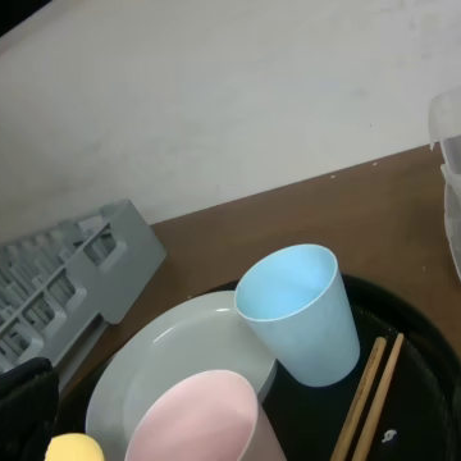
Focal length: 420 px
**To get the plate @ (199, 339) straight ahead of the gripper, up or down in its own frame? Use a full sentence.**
To aim directly at the plate @ (199, 339), the end effector must shift, in its own frame, down.

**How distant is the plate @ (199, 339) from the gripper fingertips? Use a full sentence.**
The plate is located 332 mm from the end effector's fingertips.

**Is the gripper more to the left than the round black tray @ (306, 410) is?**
yes

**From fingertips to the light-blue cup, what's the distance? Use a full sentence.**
The straight-line distance between the gripper tips and the light-blue cup is 234 mm.

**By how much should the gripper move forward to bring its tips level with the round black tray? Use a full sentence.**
Depth-wise, along the approach, the round black tray lies in front of the fingers by 142 mm.

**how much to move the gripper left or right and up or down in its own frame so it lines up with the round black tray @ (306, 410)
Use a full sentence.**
The alignment correction needed for the round black tray @ (306, 410) in the gripper's frame is 37 mm right and 167 mm down.

